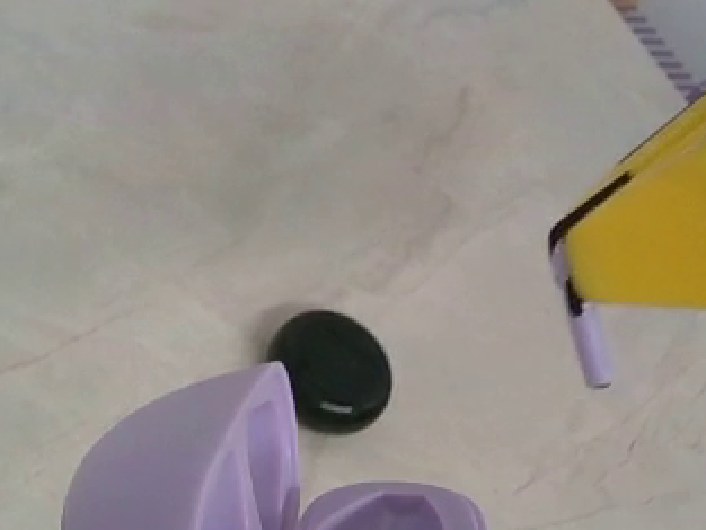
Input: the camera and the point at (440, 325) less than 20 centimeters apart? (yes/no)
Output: No.
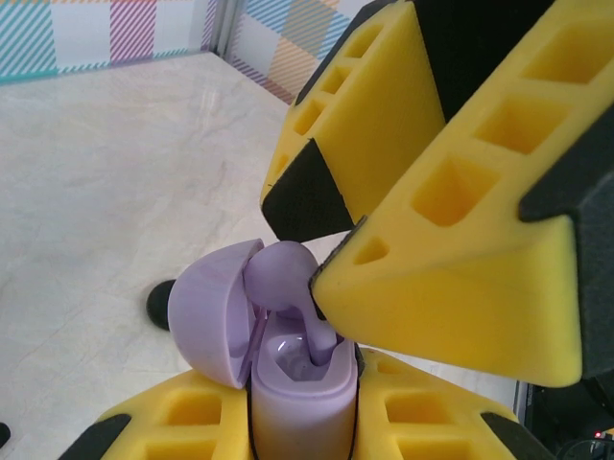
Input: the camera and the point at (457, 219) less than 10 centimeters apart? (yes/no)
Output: Yes.
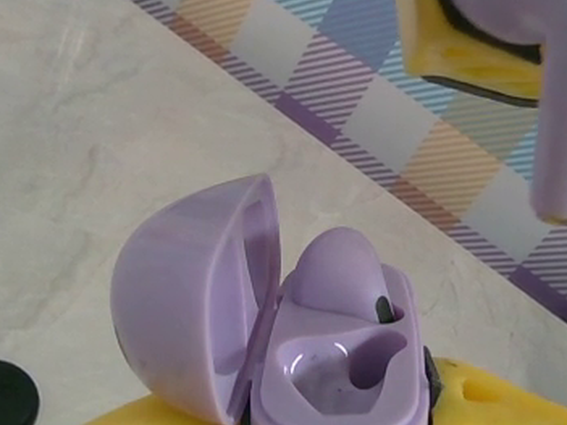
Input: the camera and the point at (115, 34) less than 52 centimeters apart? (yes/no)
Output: No.
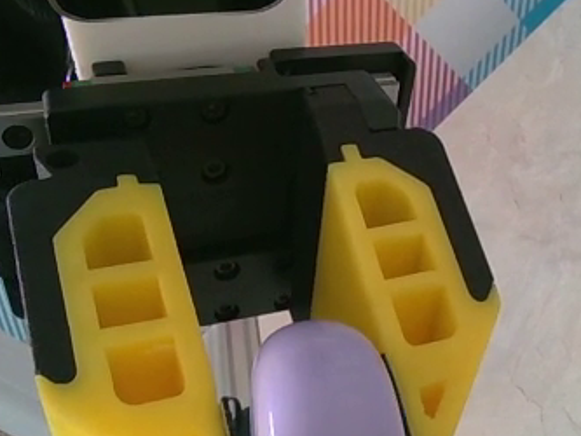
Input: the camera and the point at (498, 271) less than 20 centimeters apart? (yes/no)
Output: No.
